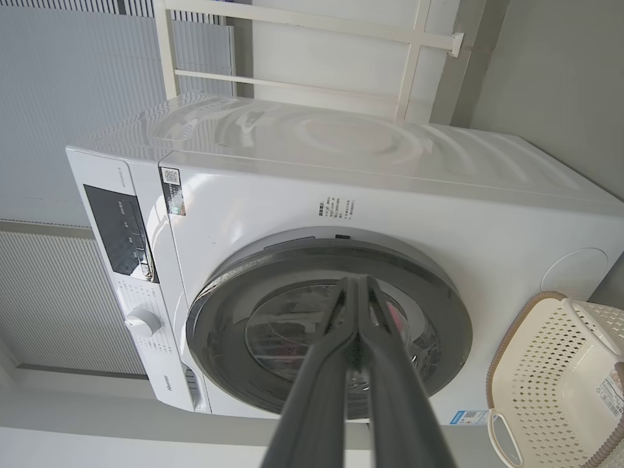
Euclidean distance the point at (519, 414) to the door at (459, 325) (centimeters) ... 26.5
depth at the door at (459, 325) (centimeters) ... 46.2
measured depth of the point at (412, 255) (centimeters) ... 43.2
